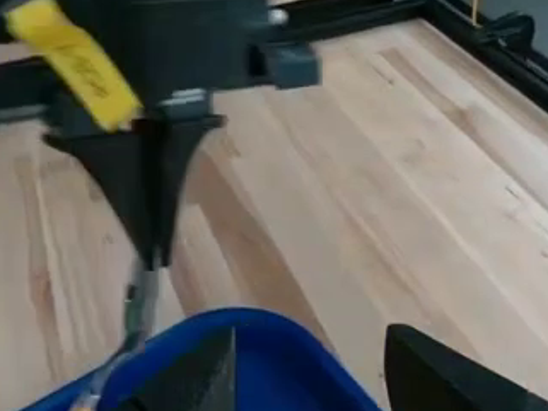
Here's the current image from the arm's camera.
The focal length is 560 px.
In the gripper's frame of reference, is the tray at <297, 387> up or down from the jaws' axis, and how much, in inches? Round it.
Down 6 inches
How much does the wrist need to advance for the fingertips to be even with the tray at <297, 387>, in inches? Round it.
About 8 inches
